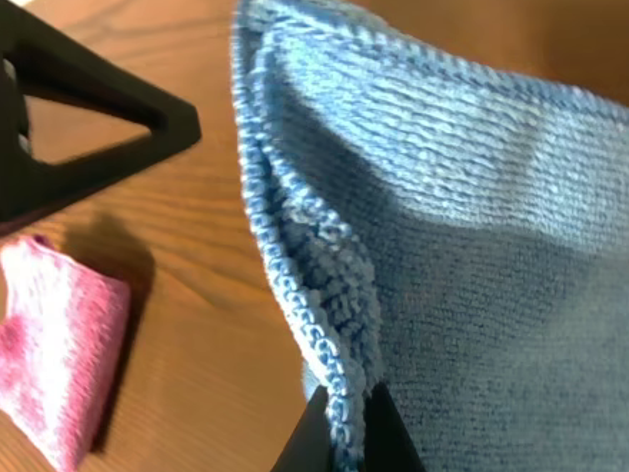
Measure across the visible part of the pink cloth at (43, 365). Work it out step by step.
Real size ~ 12.7 cm
Edge pixels: (26, 432), (71, 259)
Apparent size = sqrt((71 - 26)**2 + (432 - 259)**2) = 179 px
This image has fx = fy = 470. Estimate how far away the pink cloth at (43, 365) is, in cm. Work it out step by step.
Distance from the camera = focal length * real size / apparent size = 470 * 12.7 / 179 = 33.3 cm
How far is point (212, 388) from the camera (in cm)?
27.2
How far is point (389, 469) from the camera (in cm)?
6.0
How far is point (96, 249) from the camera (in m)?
0.384
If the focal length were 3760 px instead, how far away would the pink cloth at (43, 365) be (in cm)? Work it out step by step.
Distance from the camera = focal length * real size / apparent size = 3760 * 12.7 / 179 = 266.8 cm
